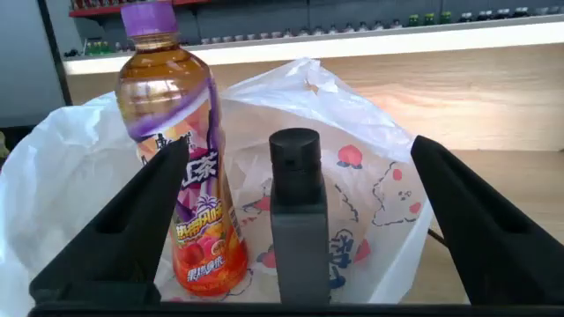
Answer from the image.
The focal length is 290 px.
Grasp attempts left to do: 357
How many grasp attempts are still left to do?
357 grasp attempts
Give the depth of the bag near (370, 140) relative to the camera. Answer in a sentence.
The z-distance from the camera to the bag near (370, 140) is 267 mm.
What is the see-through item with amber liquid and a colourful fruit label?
A bottled drink
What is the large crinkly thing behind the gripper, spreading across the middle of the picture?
It is a white plastic bag with printed designs on it.
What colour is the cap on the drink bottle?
The cap is purple.
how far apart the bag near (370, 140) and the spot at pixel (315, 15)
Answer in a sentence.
The distance of the bag near (370, 140) from the spot at pixel (315, 15) is about 1647 mm.
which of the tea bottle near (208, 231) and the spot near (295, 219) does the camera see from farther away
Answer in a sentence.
Checking the tea bottle near (208, 231) against the spot near (295, 219), the farther from the camera turns out to be the tea bottle.
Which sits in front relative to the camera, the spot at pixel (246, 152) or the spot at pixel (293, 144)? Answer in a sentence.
Between the spot at pixel (246, 152) and the spot at pixel (293, 144), the lens is nearest to the spot at pixel (293, 144).
